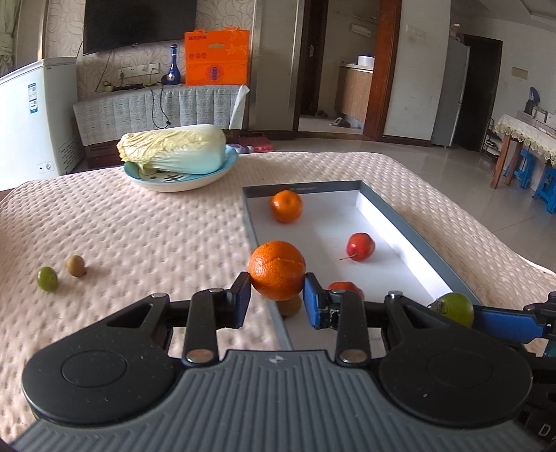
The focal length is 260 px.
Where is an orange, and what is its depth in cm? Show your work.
Pixel: (277, 264)
Edges: (276, 240), (276, 300)
Span in the image = 300 - 240 = 60 px
Real span ~ 3.6 cm
Distance from the camera = focal length * real span / span in the image = 260 * 3.6 / 60 = 15.6 cm
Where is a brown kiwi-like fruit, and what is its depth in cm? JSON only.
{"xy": [290, 306], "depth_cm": 20.5}
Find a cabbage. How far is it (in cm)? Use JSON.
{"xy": [190, 150], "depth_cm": 38.1}
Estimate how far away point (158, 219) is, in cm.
31.9
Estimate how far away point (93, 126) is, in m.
1.358
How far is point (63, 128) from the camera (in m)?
1.237
